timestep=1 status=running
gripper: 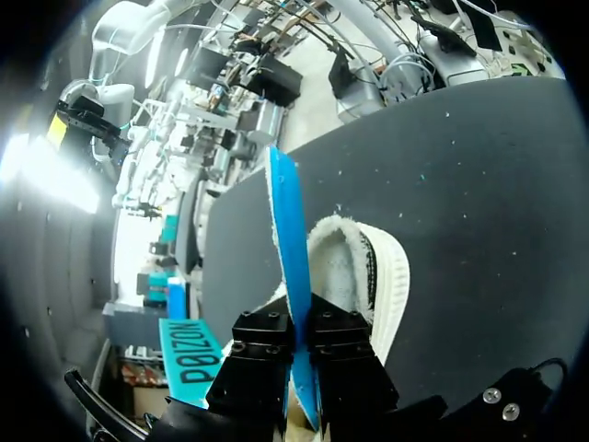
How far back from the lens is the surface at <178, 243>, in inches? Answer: 65.7
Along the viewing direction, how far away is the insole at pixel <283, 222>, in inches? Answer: 3.4
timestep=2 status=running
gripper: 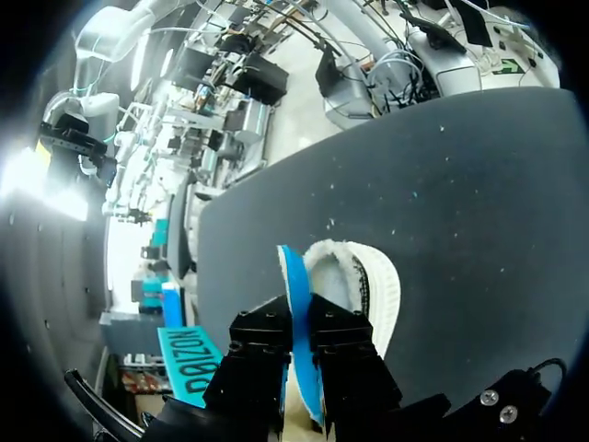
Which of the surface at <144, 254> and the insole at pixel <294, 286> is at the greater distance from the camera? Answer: surface at <144, 254>
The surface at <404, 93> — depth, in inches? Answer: 26.3
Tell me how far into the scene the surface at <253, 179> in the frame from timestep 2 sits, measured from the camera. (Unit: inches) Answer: 13.4
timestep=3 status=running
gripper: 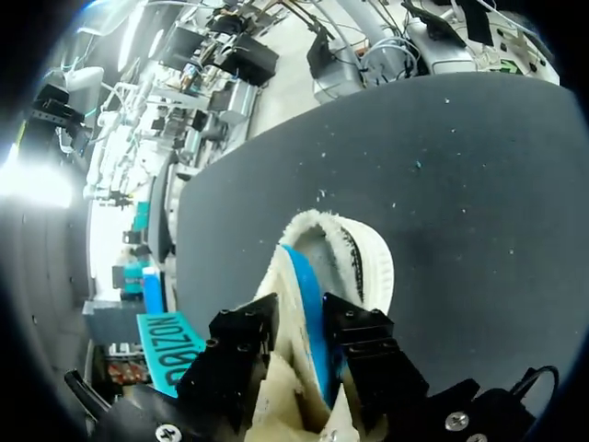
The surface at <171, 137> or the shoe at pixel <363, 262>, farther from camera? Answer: surface at <171, 137>
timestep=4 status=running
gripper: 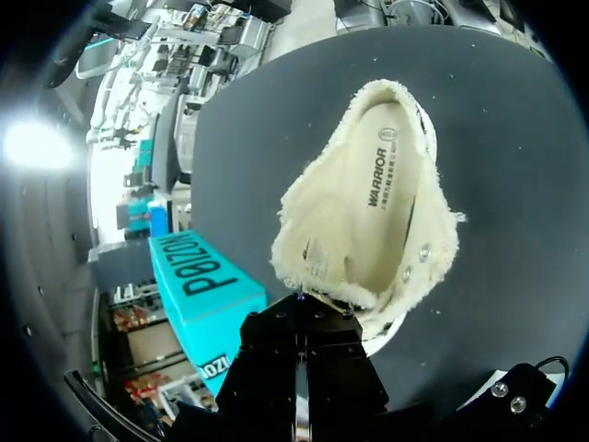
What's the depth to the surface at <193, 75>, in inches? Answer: 73.5
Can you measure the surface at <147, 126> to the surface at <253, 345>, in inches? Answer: 185.1
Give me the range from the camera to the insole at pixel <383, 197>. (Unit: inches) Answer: 5.8
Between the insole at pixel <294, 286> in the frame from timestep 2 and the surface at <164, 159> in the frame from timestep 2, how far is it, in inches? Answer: 156.9
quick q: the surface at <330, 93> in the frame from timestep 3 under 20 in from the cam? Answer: No.
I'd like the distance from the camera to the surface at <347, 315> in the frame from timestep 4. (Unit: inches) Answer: 3.4
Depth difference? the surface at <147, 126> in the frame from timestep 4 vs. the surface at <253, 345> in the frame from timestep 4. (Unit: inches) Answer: 106.2
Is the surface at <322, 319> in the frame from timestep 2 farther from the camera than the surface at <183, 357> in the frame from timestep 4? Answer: No.
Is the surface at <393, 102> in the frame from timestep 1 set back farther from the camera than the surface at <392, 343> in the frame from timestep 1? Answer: Yes.
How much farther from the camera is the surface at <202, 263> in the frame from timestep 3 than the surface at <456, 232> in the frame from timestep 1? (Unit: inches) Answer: 10.0
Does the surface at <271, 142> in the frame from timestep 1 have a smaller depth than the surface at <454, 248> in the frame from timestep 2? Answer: No.
